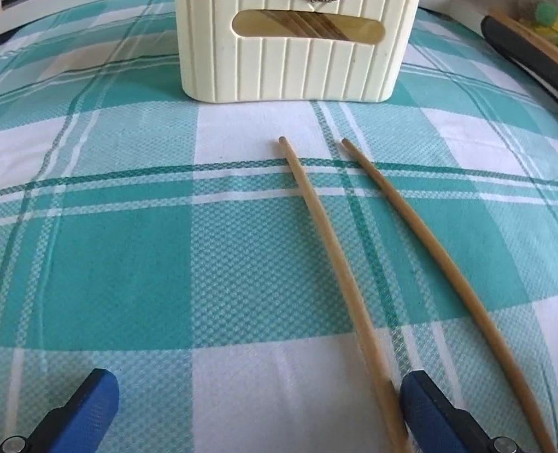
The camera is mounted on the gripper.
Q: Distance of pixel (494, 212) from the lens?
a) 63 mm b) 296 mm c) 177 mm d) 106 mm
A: c)
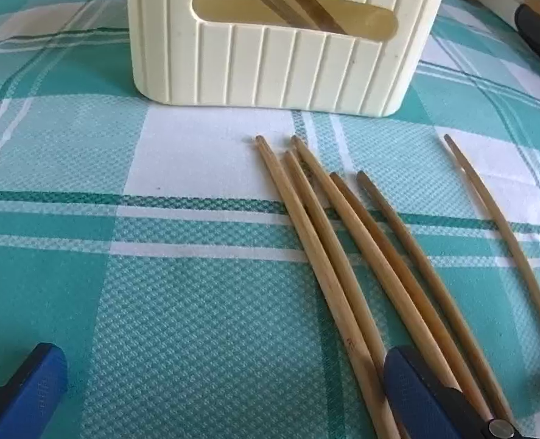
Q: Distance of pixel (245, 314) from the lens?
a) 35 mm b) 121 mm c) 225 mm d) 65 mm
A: b)
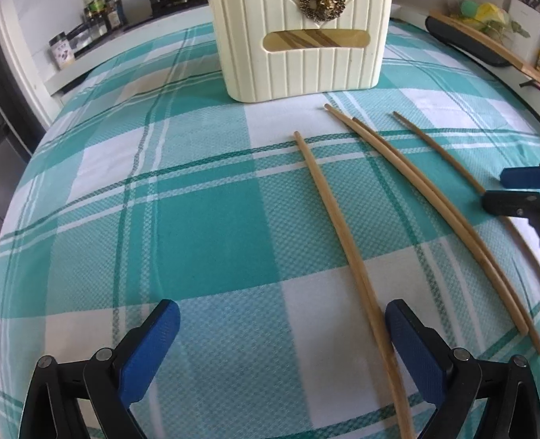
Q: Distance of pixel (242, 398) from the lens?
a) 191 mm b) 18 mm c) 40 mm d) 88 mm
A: d)
